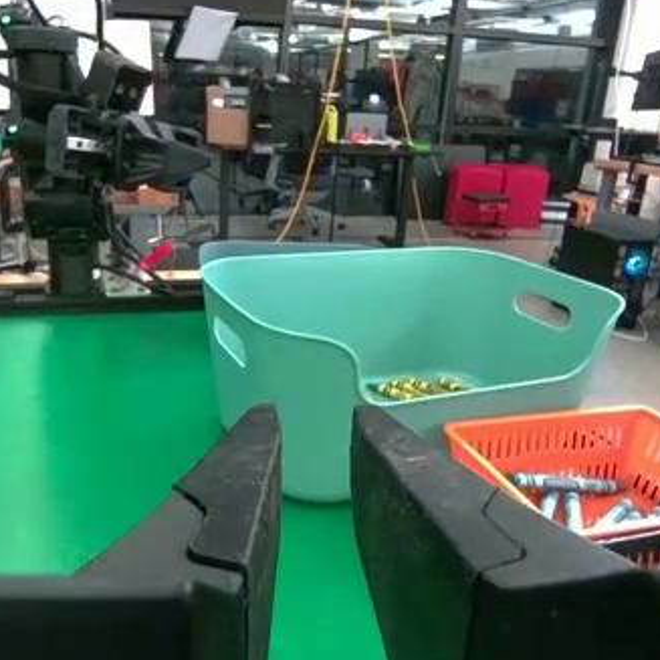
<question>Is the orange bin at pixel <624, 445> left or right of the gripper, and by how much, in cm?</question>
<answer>Best guess: 22cm to the right.</answer>
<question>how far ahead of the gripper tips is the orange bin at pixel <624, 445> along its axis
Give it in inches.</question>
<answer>11in or so.</answer>
